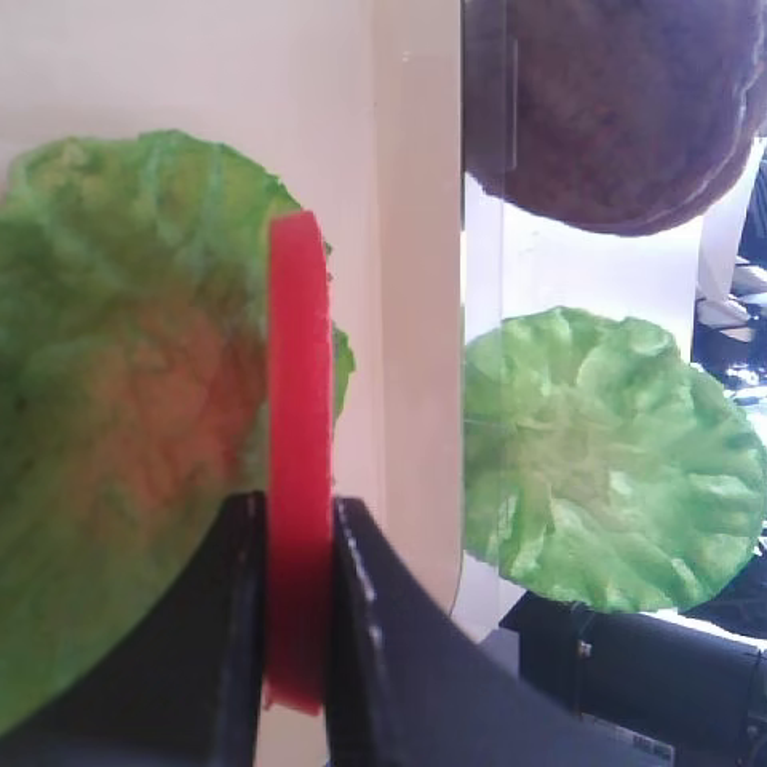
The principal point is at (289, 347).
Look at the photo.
With the camera at the origin and axes x right, y down, z forward, what are the coordinates of the lettuce leaf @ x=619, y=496 in cm? -> (12.0, 5.4, 28.8)
Could you estimate the x, y, z coordinates of the tomato slice relative to the camera? I'd like them in cm, and the axes are x right, y down, z forward. -> (0.1, 0.2, 10.3)
